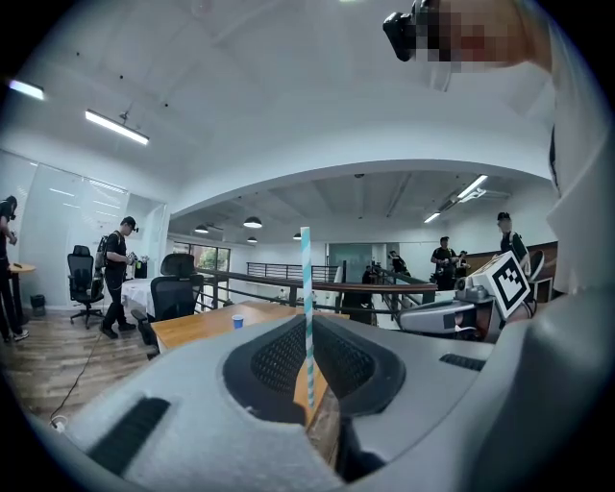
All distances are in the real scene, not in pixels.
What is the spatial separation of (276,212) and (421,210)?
257.77 inches

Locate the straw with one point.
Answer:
(307, 289)

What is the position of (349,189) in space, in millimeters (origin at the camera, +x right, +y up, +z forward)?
(1377, 1865, 4572)

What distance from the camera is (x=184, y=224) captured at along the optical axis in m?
4.698

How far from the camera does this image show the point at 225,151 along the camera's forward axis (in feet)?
7.003

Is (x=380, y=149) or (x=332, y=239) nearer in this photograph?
(x=380, y=149)

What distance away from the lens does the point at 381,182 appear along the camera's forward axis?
390.8 centimetres

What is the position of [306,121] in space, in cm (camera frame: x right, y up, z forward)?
(-2.6, 162.1, 155.4)

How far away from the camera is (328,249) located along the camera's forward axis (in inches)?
266.49

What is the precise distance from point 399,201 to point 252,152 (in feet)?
16.565

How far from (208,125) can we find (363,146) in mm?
2982

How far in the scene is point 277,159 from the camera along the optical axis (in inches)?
64.95

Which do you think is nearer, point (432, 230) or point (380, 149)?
point (380, 149)

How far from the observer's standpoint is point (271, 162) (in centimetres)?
167.9

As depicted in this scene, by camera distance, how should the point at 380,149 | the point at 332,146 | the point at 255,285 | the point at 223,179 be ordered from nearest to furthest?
the point at 380,149 → the point at 332,146 → the point at 223,179 → the point at 255,285

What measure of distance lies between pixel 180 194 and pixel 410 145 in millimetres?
4347

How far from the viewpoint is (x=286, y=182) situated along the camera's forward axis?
1704 millimetres

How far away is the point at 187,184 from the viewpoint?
2576 mm
